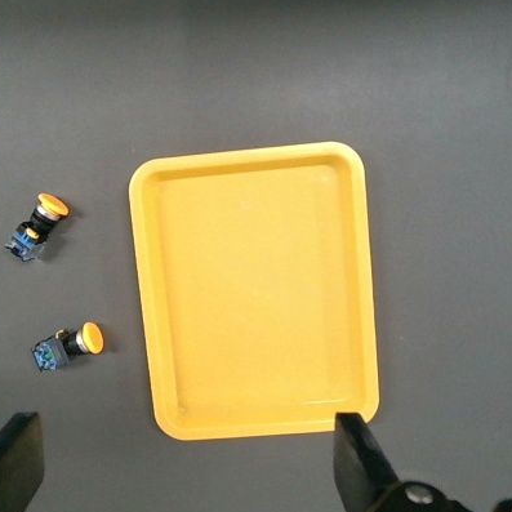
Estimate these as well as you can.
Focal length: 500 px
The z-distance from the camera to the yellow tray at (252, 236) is 0.593 m.
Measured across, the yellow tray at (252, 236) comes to 0.264 m.
